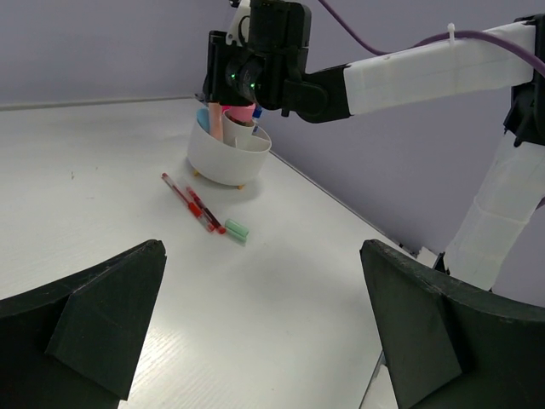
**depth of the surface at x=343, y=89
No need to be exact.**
About 38 cm.

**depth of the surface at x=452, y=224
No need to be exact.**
About 73 cm.

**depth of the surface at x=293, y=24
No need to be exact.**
About 38 cm.

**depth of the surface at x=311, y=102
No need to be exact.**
About 39 cm.

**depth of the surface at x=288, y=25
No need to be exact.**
About 38 cm.

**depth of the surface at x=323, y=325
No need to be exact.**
About 47 cm.

